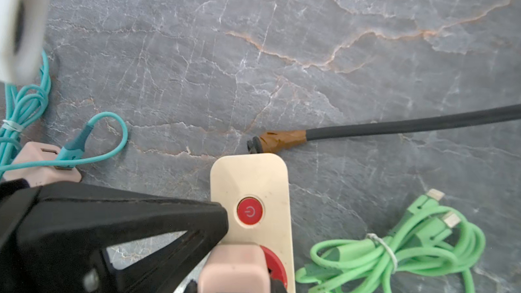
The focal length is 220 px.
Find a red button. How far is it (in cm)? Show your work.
Position in the image: (250, 210)
Edges: (237, 210), (263, 210)
Span in the image = 263 - 237 = 26 px
Physical span: about 1.5 cm
Distance = focal length * physical span / span in the image = 220 * 1.5 / 26 = 12.7 cm
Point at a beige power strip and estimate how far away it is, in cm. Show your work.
Position in the image: (247, 178)
Edges: (227, 233), (291, 228)
Span in the image = sqrt((291 - 227)^2 + (233 - 228)^2) = 64 px
Physical span: about 3.6 cm
Distance = focal length * physical span / span in the image = 220 * 3.6 / 64 = 12.4 cm
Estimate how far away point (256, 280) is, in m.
0.076
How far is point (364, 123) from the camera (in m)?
0.146
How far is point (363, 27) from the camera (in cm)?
15.4
